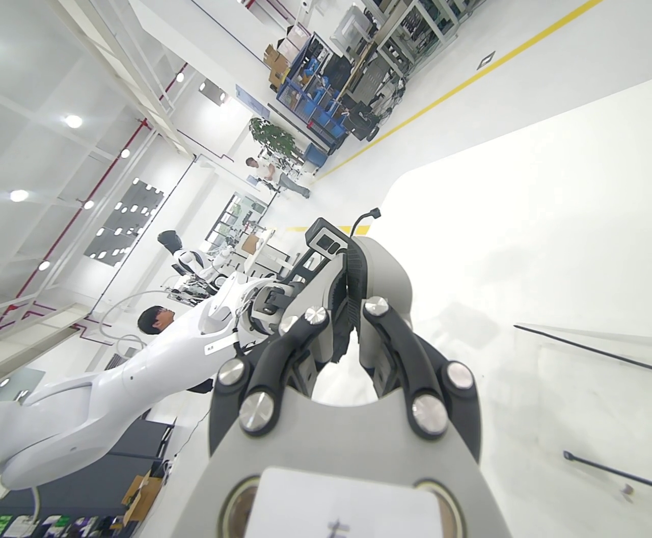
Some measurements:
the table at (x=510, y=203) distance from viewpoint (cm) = 31.0
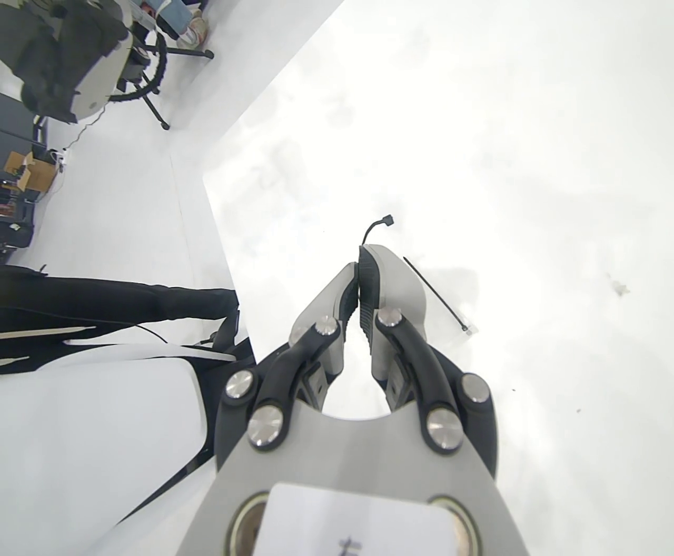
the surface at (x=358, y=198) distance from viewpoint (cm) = 30.9
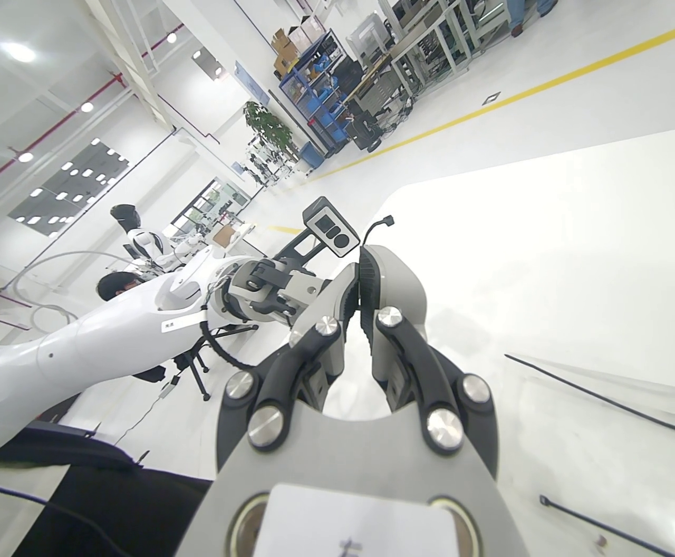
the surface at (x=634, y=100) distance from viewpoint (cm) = 113.4
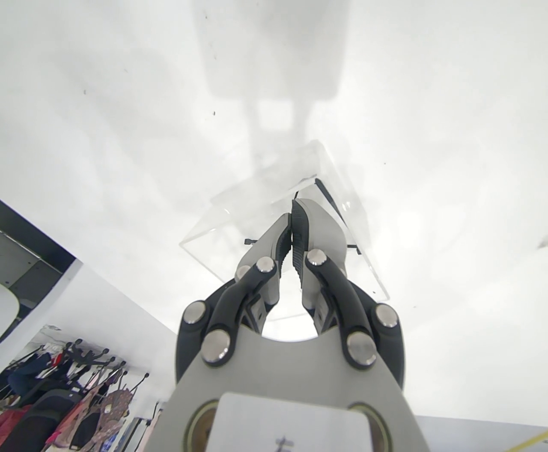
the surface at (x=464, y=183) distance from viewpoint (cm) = 11.4
